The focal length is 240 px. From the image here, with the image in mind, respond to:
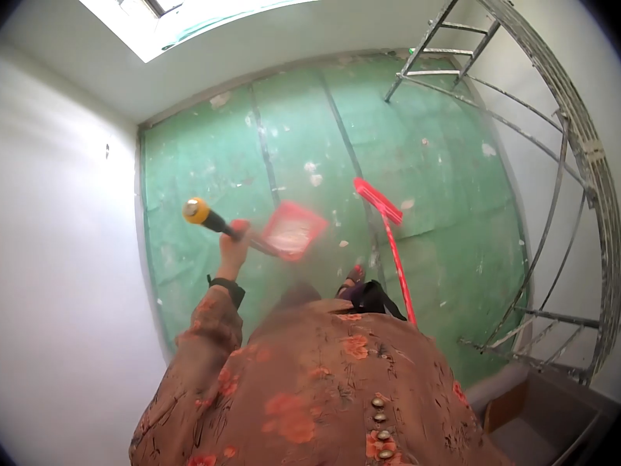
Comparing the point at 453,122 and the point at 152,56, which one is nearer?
the point at 152,56

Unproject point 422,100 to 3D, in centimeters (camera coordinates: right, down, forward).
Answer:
(79.7, -93.2, 136.5)

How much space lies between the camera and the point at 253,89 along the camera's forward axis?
1.482 m

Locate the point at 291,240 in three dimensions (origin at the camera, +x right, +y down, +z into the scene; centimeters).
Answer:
(-9.2, 3.8, 116.5)

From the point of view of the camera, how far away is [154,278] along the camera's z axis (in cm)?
139.0

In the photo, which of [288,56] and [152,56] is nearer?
[152,56]

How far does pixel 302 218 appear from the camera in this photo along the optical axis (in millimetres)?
1232

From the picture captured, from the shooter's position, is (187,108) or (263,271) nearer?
(263,271)

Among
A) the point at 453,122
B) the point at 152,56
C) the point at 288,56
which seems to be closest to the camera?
the point at 152,56

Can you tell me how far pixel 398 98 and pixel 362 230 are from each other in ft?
3.202

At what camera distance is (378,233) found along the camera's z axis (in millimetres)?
1314

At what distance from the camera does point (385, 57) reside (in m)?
1.445

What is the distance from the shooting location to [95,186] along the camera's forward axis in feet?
3.788

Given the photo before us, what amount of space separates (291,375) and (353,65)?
74.22 inches

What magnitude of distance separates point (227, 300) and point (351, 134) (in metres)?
1.293

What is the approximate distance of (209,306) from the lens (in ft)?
1.393

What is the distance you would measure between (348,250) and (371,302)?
99.3 cm

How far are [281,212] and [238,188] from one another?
43.2 centimetres

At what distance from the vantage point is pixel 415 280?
1.303m

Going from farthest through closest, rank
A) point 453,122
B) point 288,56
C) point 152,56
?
point 288,56 → point 453,122 → point 152,56

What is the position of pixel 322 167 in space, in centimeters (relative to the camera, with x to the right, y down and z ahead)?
(7.1, -39.0, 139.9)

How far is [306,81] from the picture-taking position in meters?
1.440

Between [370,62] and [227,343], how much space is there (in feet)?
6.302
